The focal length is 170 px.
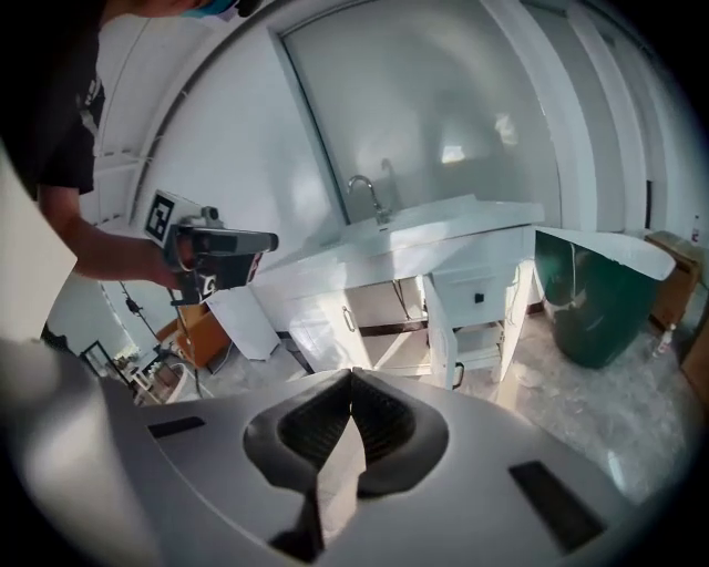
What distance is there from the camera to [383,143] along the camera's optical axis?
761 millimetres

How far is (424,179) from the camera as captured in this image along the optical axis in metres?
0.804

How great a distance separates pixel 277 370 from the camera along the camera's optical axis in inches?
47.08

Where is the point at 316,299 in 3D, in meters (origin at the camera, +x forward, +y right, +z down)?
(0.622, -0.147, 0.058)

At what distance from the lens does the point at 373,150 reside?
2.589 feet

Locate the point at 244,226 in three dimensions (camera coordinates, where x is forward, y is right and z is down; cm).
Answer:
(106.9, -81.8, -42.8)

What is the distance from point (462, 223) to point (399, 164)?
2.173 feet

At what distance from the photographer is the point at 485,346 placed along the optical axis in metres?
0.563

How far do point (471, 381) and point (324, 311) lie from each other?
0.730m

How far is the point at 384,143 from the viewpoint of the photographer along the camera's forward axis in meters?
0.760

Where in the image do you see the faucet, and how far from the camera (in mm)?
(380, 210), 772 mm

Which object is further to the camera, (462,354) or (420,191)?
(420,191)

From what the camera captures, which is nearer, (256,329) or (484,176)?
(484,176)

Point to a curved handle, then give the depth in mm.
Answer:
(348, 320), 633 mm

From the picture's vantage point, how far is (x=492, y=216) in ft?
1.136

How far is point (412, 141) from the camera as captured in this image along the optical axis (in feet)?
2.367

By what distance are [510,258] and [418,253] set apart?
0.914 ft

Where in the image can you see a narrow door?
(443,325)

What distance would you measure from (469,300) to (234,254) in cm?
59.2

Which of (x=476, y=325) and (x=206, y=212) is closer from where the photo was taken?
(x=206, y=212)

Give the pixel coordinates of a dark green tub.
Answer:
[594, 296]
